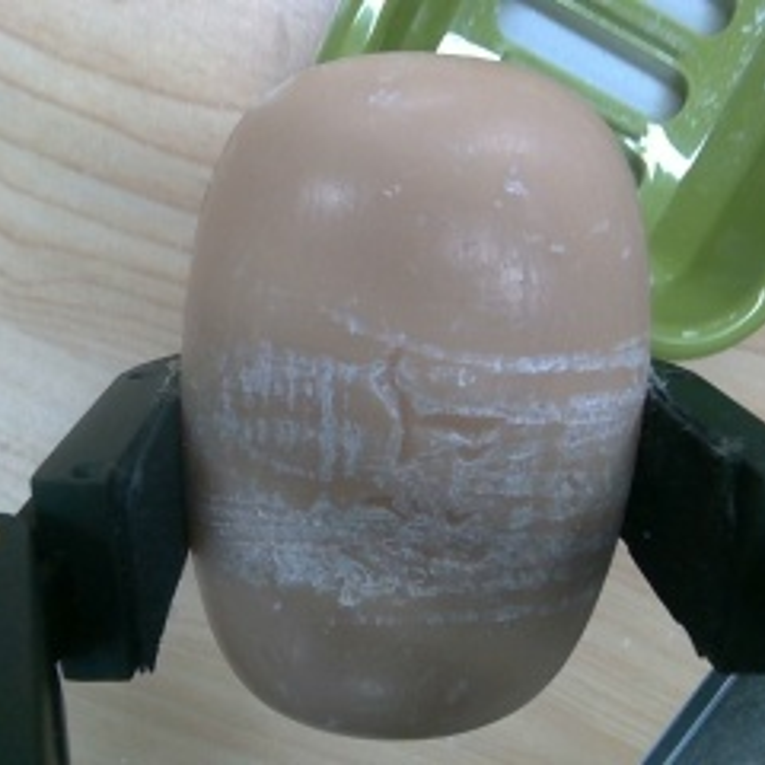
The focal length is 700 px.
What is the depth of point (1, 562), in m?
0.063
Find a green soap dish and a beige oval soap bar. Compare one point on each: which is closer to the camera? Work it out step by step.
Green soap dish: pixel (750, 90), depth ≈ 14.1 cm
Beige oval soap bar: pixel (415, 355), depth ≈ 6.7 cm
Compare the depths: 6.7 < 14.1
Answer: beige oval soap bar
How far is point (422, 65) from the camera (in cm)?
6.6
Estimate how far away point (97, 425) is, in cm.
7.7
